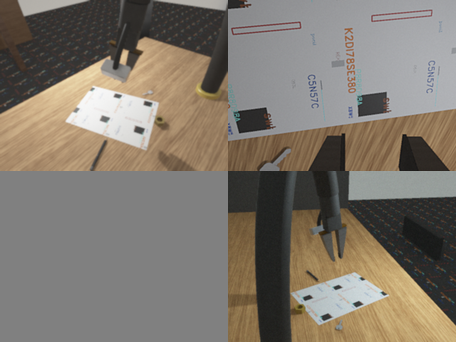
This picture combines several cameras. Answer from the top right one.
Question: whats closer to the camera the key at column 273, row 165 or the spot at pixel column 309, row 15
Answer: the spot at pixel column 309, row 15

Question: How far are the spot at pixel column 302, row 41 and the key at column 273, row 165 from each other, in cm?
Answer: 14.9 cm

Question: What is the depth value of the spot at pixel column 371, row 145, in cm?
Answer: 29.7 cm

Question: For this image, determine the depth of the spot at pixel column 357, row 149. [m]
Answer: 0.297 m

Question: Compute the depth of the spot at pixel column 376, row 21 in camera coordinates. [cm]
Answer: 23.1 cm

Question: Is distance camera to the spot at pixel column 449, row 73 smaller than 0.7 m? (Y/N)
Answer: Y

